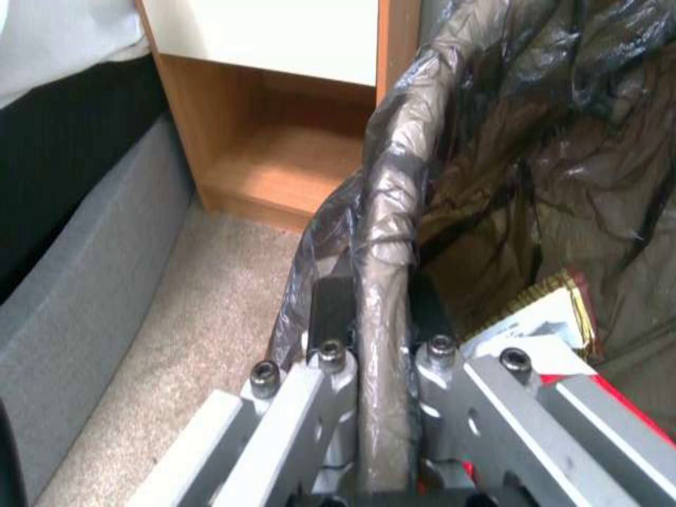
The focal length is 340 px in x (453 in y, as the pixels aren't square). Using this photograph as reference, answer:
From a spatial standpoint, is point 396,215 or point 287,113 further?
point 287,113

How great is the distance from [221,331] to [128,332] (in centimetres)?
16.2

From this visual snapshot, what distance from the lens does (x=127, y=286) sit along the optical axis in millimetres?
592

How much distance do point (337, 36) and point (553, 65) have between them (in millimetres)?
304

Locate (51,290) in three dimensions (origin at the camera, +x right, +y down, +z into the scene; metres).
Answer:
(-0.391, 0.036, 0.462)

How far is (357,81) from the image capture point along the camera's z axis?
0.45 metres

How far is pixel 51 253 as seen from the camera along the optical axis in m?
0.48

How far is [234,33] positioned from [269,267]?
0.33 m

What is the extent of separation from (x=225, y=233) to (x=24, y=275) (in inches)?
13.22

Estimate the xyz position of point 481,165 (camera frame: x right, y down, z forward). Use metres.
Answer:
(0.083, -0.039, 0.199)

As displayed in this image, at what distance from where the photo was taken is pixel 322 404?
88mm

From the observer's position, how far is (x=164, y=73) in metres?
0.57

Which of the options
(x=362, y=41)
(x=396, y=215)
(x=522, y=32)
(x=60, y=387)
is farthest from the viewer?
(x=60, y=387)

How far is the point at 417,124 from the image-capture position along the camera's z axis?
12.3 centimetres

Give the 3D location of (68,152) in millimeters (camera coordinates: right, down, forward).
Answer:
(-378, -108, 477)

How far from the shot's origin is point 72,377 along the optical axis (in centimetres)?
51.4

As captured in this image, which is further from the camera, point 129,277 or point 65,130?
point 129,277

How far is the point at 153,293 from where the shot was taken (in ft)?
2.17

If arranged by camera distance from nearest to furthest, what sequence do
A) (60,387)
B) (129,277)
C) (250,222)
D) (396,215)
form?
(396,215)
(60,387)
(129,277)
(250,222)

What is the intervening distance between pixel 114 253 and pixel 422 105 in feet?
1.90

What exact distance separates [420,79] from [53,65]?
1.619ft

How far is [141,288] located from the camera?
625 mm
